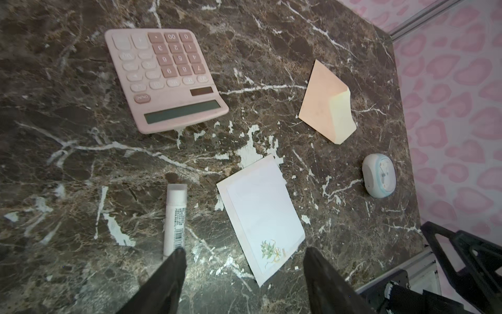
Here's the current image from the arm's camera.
What gripper opening do I need for the calculator in cm?
About 11.8 cm, judging by the image.
Compare the depth of the calculator and the peach envelope. Which is farther?
The peach envelope is more distant.
what depth is the glue stick at
In cm, please.
The depth is 22.3 cm.
